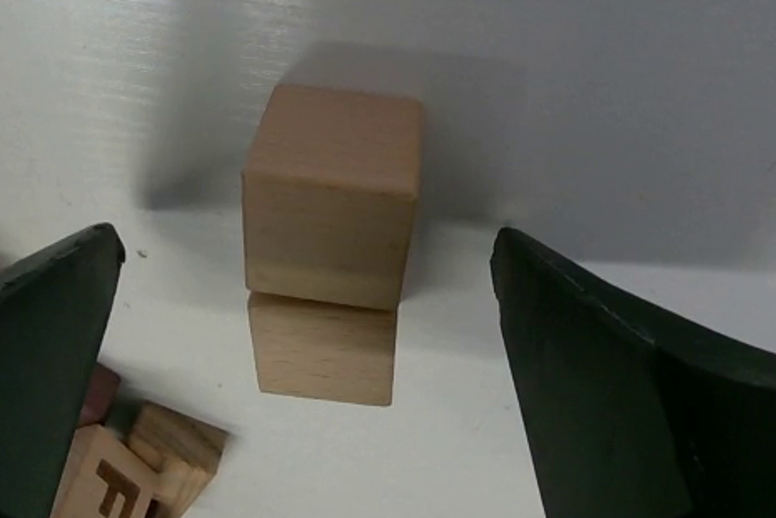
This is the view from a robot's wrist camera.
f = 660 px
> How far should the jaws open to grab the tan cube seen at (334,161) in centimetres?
The tan cube seen at (334,161): about 2.9cm.
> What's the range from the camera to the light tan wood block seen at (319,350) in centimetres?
It's about 13.3cm away.
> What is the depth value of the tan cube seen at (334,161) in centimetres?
Estimated at 11.4cm.
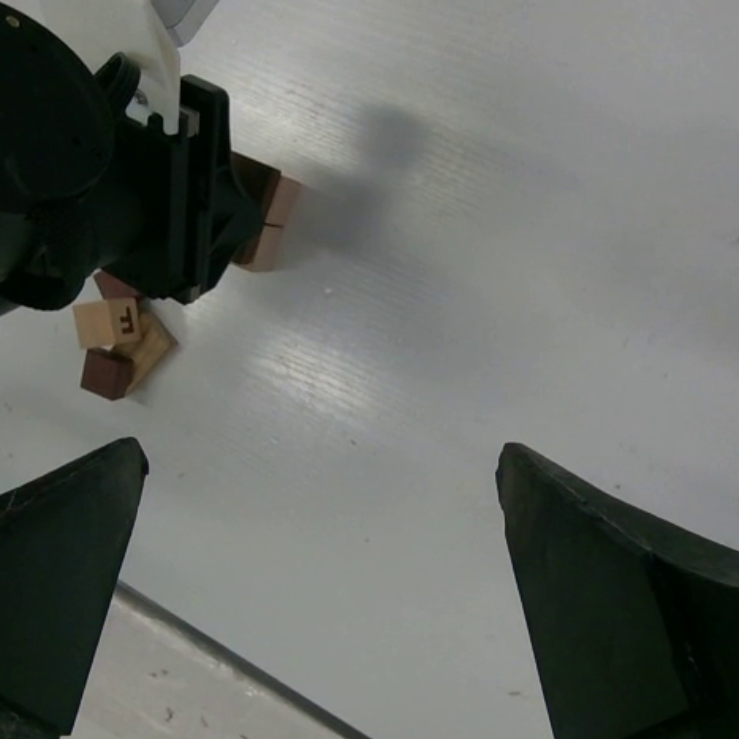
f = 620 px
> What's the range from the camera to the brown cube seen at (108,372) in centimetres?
It's about 43.5cm away.
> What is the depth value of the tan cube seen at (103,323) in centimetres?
Estimated at 41.1cm.
